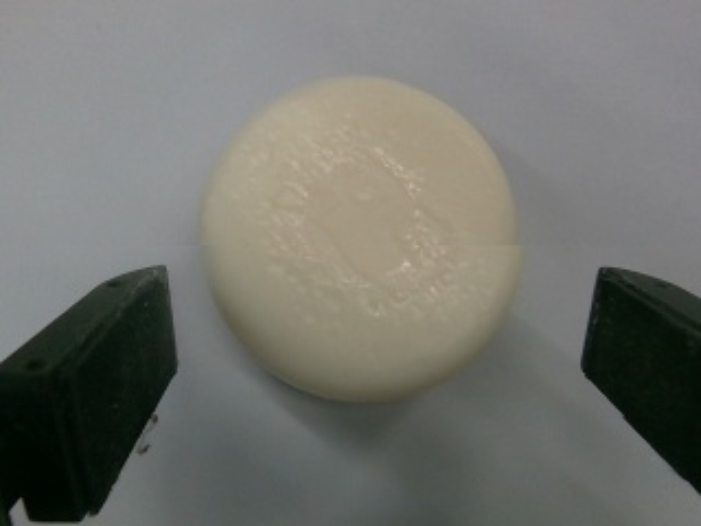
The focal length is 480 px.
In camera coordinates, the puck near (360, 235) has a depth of 9.0 cm.
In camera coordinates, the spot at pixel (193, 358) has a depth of 12.0 cm.
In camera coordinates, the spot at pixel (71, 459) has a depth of 6.2 cm.
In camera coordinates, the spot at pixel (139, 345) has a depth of 8.0 cm.
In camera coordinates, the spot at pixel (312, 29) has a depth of 13.9 cm.
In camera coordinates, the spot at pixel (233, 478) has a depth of 11.5 cm.
